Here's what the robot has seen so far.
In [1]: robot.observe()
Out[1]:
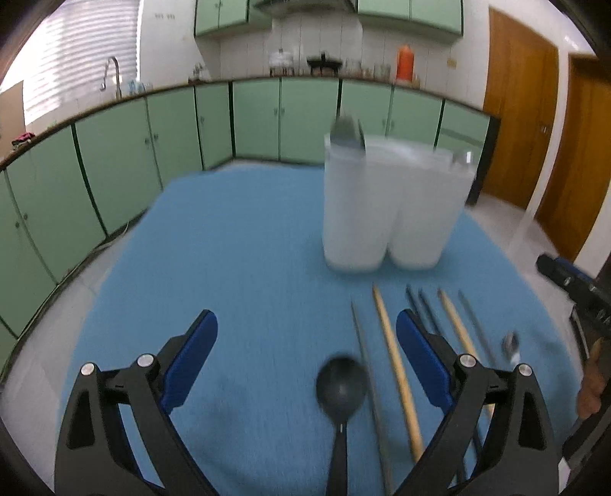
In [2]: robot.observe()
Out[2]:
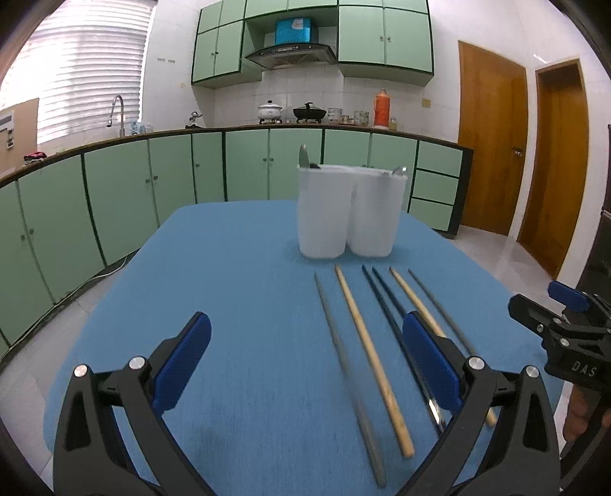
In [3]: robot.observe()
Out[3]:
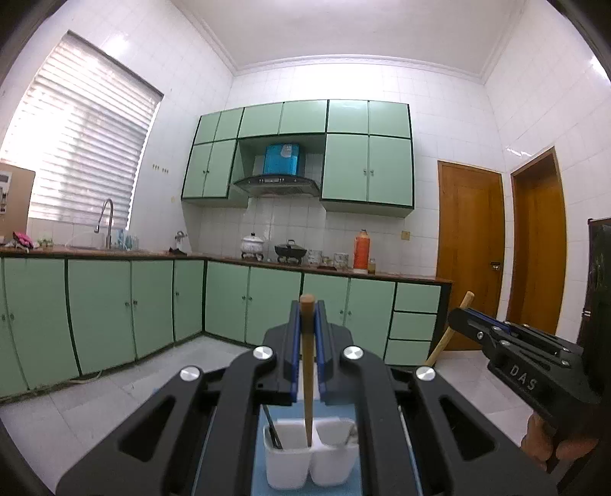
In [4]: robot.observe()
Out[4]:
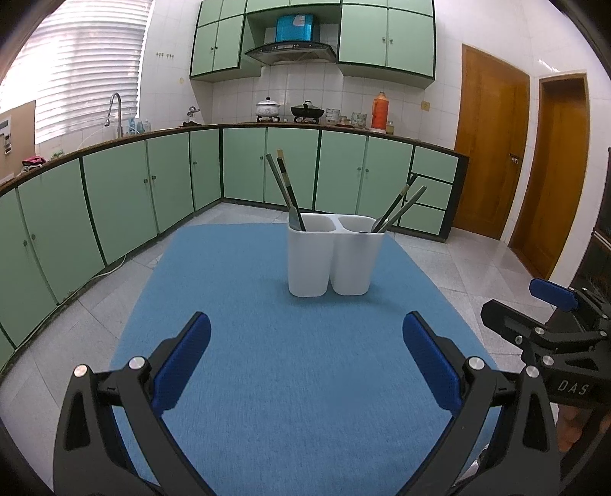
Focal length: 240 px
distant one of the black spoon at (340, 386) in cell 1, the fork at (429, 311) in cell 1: the fork
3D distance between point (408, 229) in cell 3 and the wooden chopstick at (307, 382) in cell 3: 232.1 cm
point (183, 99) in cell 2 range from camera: 180.2 cm
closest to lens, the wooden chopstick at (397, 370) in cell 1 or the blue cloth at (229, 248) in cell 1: the wooden chopstick
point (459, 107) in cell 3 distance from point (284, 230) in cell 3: 271.9 cm
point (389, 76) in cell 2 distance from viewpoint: 160.4 cm
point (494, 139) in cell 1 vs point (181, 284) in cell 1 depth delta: 92.6 cm
